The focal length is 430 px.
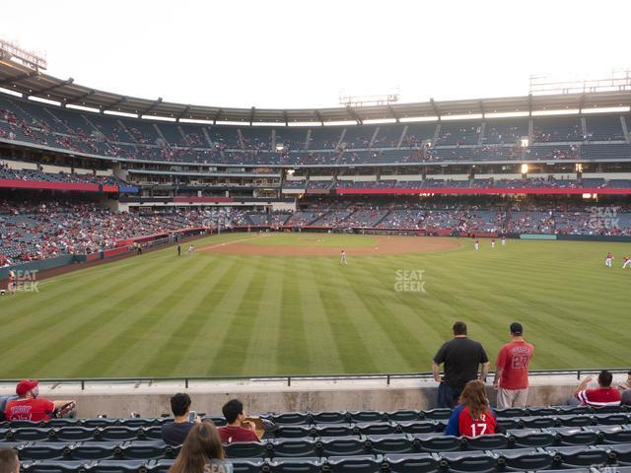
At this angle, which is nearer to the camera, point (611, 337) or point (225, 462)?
point (225, 462)

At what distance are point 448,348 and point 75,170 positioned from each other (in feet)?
238

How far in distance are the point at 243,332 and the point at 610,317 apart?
17.1m

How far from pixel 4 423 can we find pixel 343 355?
1059 centimetres

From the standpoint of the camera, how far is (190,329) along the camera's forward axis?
61.2 ft

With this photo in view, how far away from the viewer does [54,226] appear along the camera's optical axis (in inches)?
1953

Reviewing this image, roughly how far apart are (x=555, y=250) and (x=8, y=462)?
54002 mm

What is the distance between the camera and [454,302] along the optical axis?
23641mm

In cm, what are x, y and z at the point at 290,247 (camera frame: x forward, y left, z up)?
(5275, 309, -140)

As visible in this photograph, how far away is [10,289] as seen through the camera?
2675cm

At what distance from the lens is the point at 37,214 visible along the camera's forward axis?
171 ft

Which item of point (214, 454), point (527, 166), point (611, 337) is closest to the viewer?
point (214, 454)

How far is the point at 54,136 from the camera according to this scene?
6225 centimetres

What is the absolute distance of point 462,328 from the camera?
25.9ft

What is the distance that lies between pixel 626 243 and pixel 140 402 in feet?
215

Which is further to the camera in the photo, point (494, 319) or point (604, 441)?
point (494, 319)

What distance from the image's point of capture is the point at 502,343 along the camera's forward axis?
1658cm

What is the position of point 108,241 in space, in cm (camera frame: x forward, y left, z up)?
(4906, 2364, -62)

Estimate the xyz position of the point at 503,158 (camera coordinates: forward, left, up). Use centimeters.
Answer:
(7600, -3330, 1390)

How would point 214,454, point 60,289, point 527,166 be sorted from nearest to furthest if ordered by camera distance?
1. point 214,454
2. point 60,289
3. point 527,166

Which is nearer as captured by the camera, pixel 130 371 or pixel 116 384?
pixel 116 384

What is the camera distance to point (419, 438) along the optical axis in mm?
5973

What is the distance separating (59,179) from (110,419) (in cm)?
6019
